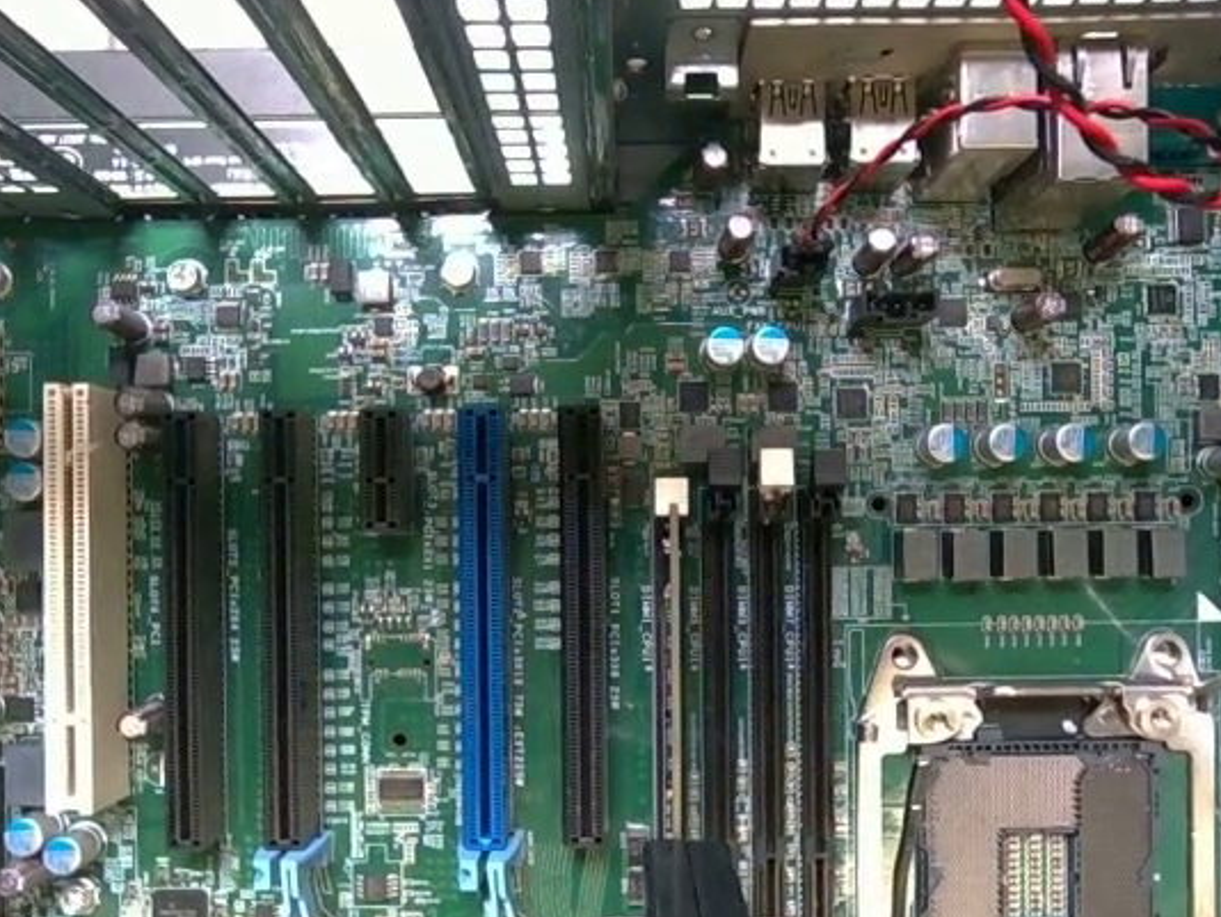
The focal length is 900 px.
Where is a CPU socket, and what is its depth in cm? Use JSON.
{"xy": [1043, 840], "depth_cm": 19.0}
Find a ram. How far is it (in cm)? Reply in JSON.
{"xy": [673, 659], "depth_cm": 18.6}
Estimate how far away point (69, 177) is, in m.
0.17
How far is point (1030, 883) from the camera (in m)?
0.19
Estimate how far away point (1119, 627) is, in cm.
19.1
